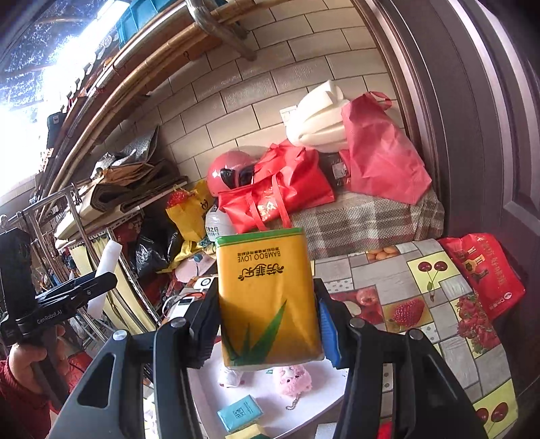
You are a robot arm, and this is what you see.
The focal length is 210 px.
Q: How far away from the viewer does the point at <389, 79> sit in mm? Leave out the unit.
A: 636
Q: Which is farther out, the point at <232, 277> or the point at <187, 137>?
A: point at <187, 137>
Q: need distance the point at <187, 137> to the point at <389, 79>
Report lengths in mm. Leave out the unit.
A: 1080
